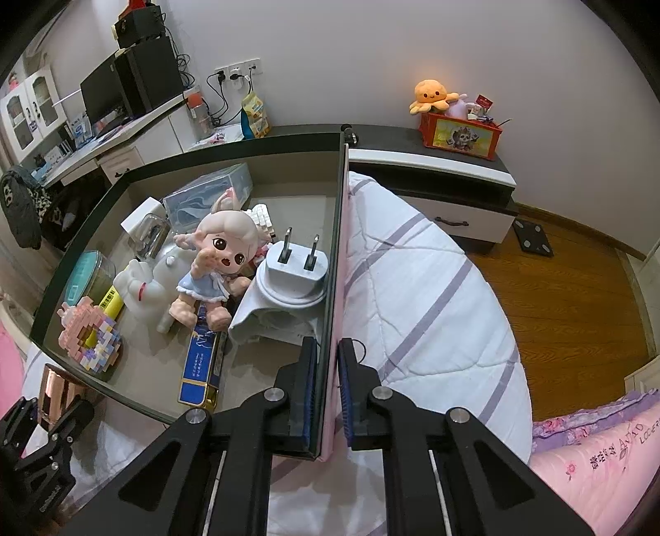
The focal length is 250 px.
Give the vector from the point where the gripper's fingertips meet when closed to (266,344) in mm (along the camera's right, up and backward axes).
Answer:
(-38, -3, -26)

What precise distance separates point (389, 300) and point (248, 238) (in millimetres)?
99

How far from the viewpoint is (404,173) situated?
0.868m

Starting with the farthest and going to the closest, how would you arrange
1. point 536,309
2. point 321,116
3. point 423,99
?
point 321,116
point 536,309
point 423,99

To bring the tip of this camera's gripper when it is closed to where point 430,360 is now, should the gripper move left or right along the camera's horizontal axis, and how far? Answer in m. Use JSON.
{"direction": "right", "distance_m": 0.063}

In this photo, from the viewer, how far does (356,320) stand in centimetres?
16.1

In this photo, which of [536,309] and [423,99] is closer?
[423,99]

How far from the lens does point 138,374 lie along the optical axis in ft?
0.477

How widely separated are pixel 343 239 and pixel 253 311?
68 mm

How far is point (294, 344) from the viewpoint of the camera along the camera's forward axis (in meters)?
0.154

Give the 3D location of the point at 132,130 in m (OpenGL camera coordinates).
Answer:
(-0.759, 0.598, -0.647)

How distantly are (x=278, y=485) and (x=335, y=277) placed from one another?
120 mm

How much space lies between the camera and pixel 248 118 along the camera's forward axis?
0.915 meters

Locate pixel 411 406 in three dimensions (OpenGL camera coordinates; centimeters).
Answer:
(2.7, -3.9, -7.0)

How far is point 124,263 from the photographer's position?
0.694 feet

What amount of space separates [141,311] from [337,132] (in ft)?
0.698

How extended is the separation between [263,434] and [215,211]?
12.8 centimetres

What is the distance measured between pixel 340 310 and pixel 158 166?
0.271 m

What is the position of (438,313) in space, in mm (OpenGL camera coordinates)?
(76, -21, -157)

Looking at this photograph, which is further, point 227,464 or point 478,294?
point 478,294

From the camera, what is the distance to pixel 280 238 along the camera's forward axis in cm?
20.6

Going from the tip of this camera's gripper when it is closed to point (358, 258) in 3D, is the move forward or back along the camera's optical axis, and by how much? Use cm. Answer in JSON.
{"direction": "forward", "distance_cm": 5.9}

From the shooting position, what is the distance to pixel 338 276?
4.77 inches

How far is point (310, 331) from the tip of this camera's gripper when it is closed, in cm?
1.4

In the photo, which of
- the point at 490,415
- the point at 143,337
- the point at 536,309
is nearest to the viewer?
the point at 490,415

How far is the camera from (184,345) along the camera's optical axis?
6.21 inches

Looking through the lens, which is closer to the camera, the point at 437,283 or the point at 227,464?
the point at 227,464
